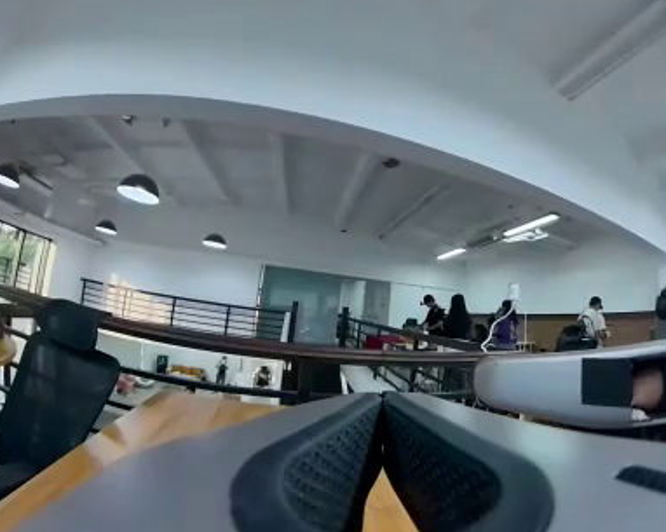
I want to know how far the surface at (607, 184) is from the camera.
176.6 cm
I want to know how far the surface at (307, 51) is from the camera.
146.1 cm
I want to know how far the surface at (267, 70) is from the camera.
139.1 cm
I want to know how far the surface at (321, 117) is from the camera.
137.4 cm
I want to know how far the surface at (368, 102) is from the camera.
144.7 cm
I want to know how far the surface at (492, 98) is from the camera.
164.6 cm
